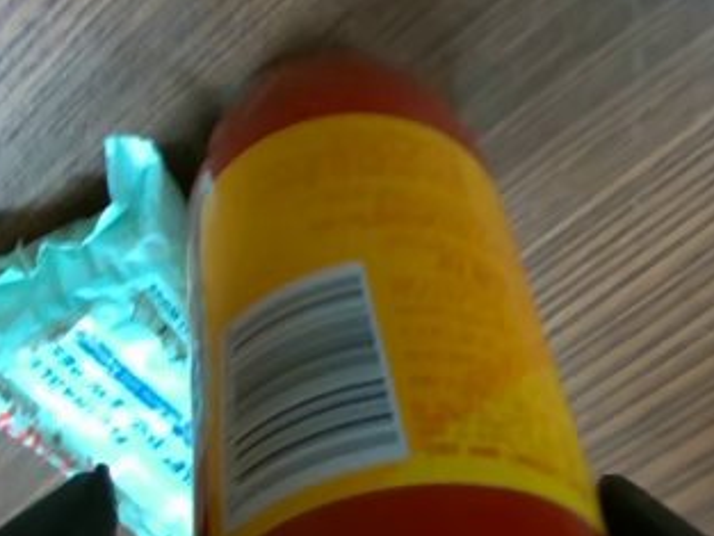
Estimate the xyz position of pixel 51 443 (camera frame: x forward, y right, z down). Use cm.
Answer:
(17.1, -7.0, 4.0)

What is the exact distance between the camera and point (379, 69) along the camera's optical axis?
149mm

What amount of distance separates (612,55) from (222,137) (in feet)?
0.312

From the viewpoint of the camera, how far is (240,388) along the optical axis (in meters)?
0.093

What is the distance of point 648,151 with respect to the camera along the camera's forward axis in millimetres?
189

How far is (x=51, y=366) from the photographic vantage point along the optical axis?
6.32 inches

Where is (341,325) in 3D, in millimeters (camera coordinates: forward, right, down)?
(91, -2, 7)

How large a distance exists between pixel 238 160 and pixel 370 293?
4.6 cm

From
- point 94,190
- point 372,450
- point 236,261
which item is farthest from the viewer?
point 94,190

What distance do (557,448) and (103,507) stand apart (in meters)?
0.056

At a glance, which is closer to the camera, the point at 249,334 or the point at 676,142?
the point at 249,334

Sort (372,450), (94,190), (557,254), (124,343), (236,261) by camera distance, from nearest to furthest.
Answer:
(372,450), (236,261), (124,343), (94,190), (557,254)

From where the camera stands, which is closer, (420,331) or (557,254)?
(420,331)

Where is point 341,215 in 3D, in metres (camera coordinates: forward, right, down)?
(0.106, -0.002, -0.008)

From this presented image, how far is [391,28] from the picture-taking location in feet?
0.543

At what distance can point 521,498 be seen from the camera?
0.078m

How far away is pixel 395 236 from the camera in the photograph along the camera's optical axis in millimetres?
103

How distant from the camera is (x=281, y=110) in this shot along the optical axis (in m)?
0.132

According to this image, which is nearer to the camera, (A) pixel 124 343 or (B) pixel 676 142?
(A) pixel 124 343

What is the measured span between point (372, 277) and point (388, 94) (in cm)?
5.1

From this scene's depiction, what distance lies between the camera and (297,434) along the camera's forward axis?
0.083m

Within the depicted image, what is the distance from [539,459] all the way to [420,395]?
0.015 meters

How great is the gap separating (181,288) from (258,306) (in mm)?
63
